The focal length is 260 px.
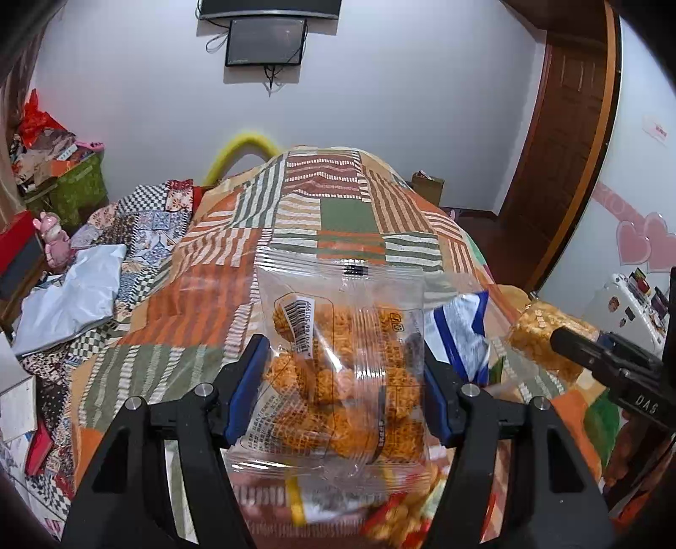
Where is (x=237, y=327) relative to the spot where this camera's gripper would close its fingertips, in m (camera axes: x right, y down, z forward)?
(-0.120, 0.029, 0.156)

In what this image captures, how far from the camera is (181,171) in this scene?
4.144 ft

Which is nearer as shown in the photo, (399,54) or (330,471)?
(330,471)

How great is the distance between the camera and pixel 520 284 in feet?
4.842

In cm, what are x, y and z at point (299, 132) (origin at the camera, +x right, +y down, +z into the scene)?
(-22.8, -81.1, 134.1)

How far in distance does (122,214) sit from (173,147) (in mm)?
723

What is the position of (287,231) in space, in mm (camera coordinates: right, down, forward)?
(-89, -73, 445)

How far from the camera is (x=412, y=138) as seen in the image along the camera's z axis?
5.010 feet

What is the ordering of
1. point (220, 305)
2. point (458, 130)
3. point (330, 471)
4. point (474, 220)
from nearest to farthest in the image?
point (330, 471) → point (220, 305) → point (458, 130) → point (474, 220)

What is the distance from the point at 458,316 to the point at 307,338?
0.159 m

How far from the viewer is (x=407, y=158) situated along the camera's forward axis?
5.329ft

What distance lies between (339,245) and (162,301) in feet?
0.995

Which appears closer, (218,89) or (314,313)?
(314,313)

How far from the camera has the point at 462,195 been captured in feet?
6.412

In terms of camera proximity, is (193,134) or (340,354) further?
(193,134)

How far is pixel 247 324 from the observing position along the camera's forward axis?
294 millimetres

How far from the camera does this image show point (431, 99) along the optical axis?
1.348 metres

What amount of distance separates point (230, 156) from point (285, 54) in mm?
659

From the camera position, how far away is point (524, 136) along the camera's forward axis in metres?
1.584

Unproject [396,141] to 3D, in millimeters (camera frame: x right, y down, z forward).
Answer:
(372, -859, 1516)

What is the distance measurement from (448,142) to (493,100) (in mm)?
578

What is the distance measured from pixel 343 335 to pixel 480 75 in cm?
210.1

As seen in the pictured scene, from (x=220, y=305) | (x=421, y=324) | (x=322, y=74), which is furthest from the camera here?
(x=322, y=74)

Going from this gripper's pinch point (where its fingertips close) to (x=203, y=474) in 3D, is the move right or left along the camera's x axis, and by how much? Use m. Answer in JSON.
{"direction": "left", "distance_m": 0.031}

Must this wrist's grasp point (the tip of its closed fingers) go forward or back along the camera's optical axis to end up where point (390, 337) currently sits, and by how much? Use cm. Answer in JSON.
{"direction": "back", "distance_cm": 3.2}

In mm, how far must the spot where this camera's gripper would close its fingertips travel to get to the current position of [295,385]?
43

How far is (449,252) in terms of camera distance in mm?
496
